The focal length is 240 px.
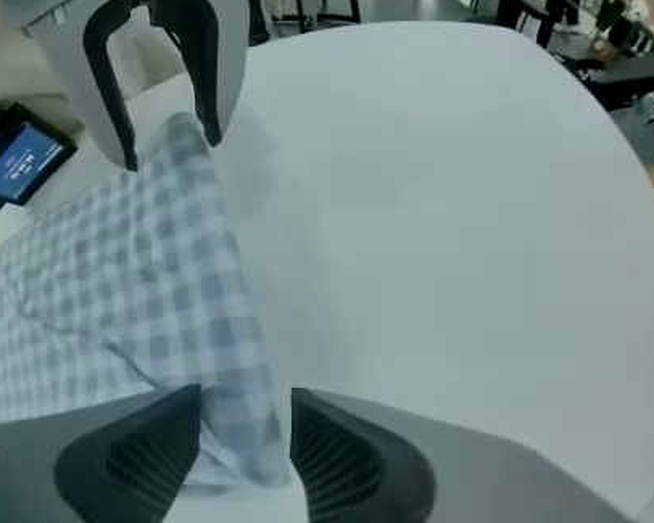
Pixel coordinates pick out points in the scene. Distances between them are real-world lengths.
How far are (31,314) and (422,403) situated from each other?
11.84 inches

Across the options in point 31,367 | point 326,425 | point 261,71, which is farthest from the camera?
point 261,71

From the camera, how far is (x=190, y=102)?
184 mm

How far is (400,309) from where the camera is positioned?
5.45 inches

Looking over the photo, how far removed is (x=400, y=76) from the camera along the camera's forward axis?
20.0 centimetres

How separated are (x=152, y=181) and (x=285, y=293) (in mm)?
129

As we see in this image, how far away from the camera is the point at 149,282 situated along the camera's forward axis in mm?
122

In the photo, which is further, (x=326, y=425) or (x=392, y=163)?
(x=392, y=163)

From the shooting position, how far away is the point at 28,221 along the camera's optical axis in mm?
137

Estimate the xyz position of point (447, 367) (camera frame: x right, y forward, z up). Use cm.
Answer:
(6.9, 13.1, -5.7)

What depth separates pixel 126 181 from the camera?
0.147 meters

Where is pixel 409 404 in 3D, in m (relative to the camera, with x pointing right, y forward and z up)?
(0.048, 0.124, -0.075)

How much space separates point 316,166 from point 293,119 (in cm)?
5.0

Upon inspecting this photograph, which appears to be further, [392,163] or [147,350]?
[392,163]

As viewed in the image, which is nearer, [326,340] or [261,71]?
[326,340]

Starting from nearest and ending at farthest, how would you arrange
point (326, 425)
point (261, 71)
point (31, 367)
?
point (326, 425)
point (31, 367)
point (261, 71)

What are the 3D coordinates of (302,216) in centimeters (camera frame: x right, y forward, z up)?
(-1.5, 15.0, 2.8)

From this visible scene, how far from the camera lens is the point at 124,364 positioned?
0.102 m

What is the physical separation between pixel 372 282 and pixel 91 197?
9.29 inches

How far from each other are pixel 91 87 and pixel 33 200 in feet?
0.792

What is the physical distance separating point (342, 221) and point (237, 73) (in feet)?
0.345

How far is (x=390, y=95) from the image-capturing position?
0.190 meters

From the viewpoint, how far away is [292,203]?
15.2 cm
